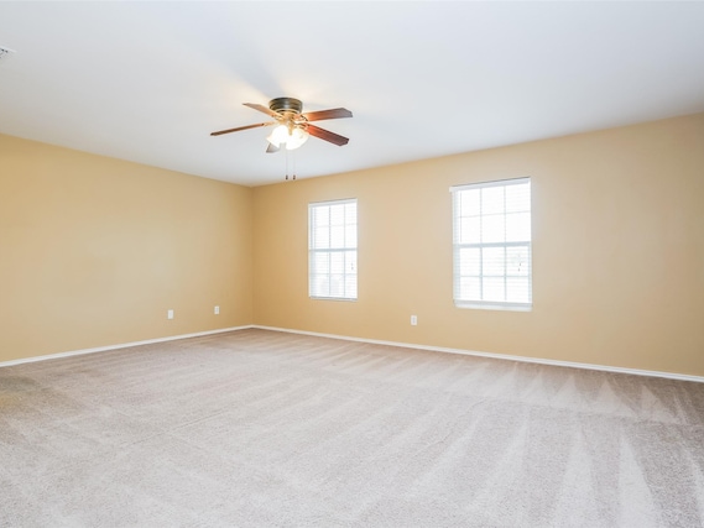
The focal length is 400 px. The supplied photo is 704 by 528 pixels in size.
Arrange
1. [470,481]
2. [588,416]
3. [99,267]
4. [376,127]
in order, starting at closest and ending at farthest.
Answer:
[470,481]
[588,416]
[376,127]
[99,267]

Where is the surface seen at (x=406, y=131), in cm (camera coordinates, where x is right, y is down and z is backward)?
(57, -140, -421)

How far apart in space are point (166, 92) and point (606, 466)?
3.98m

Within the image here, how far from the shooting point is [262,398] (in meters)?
3.25

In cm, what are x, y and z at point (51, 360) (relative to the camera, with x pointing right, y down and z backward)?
(-348, 112, -447)

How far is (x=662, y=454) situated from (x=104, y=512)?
2.94 m

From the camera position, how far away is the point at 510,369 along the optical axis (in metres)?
4.27

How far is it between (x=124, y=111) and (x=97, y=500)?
3243 millimetres

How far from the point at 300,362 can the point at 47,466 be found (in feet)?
8.56

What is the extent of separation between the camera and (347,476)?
2.05 m

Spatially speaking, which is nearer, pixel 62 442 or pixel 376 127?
pixel 62 442

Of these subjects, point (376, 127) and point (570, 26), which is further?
point (376, 127)

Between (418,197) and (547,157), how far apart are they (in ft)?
5.14

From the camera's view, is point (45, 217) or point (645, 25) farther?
point (45, 217)

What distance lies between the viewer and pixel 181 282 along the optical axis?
5.98 metres

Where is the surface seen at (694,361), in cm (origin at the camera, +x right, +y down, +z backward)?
(319, 91, -381)

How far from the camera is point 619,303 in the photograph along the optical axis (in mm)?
4126

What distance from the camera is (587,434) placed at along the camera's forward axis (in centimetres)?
261

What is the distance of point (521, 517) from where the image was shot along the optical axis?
1.74m

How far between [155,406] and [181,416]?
1.17 ft

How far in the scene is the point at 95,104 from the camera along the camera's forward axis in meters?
3.45

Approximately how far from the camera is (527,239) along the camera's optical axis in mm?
4626

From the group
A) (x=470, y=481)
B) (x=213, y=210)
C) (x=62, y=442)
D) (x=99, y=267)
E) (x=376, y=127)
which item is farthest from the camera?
(x=213, y=210)
